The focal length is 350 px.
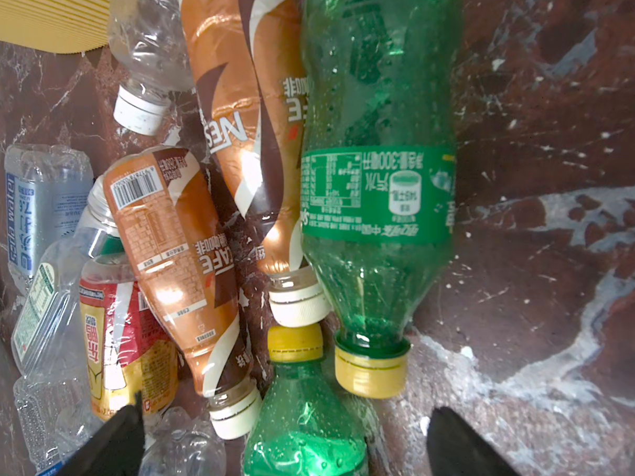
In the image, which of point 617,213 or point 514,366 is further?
point 514,366

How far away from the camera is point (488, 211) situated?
0.536 feet

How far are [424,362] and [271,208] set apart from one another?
102mm

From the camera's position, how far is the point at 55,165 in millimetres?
270

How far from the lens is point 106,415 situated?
0.745 ft

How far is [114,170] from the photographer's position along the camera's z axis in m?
0.185

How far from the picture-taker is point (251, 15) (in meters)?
0.145

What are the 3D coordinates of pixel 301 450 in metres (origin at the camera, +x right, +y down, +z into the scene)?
(-0.009, 0.091, 0.168)

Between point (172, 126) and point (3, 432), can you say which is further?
point (3, 432)

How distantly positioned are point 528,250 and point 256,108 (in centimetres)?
12.8

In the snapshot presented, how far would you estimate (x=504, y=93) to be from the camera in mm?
156

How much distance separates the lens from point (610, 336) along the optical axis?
149 millimetres

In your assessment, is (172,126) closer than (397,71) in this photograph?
No

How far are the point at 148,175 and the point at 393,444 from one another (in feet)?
0.612

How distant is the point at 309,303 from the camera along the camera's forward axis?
17.9cm

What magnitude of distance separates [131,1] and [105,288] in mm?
157

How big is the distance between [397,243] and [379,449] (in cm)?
12.6

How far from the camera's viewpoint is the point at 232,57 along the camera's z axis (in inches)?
5.83

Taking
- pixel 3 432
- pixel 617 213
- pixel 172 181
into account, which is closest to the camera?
pixel 617 213

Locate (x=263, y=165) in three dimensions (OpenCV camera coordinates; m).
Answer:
(-0.025, -0.031, 0.158)

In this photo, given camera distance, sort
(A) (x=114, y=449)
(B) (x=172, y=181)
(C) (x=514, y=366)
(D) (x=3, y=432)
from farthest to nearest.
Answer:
(D) (x=3, y=432), (B) (x=172, y=181), (C) (x=514, y=366), (A) (x=114, y=449)

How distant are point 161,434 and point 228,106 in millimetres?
201

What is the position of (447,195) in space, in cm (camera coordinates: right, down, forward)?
(4.6, -1.5, 13.4)
